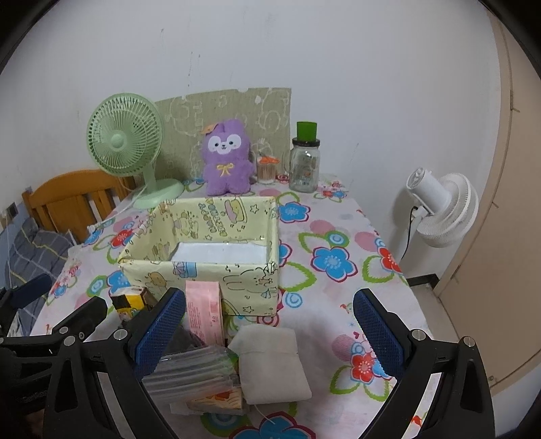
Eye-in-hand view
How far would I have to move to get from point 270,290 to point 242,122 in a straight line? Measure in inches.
Roughly 20.5 in
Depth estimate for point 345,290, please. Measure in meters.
Roughly 0.290 m
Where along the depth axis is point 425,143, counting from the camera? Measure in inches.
Roughly 22.6 in
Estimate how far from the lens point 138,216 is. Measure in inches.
Roughly 18.7 in
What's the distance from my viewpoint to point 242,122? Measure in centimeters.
Roughly 55.9 cm
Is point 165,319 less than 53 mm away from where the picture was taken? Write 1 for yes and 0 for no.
0
